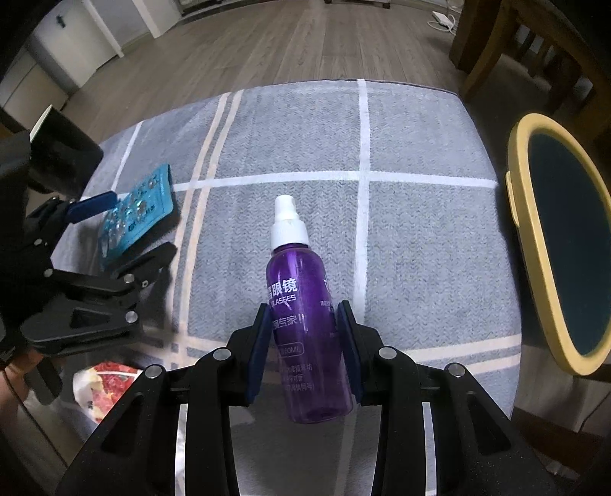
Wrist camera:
**Question:** Which is farther from the spot the photo was taken from, the purple spray bottle or the pack?
**Answer:** pack

**Question:** Give me the width of the purple spray bottle, please. Use cm.
**Answer:** 2.9

